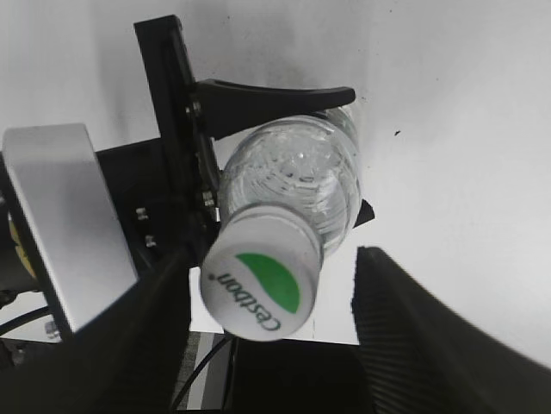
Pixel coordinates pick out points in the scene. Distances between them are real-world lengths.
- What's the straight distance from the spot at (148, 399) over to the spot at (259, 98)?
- 13 centimeters
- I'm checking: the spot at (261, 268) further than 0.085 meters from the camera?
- yep
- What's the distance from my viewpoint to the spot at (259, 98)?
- 19 centimeters
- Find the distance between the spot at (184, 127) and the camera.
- 19 centimeters
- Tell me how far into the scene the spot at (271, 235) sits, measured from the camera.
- 11 centimeters
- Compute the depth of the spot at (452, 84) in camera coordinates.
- 25 centimeters
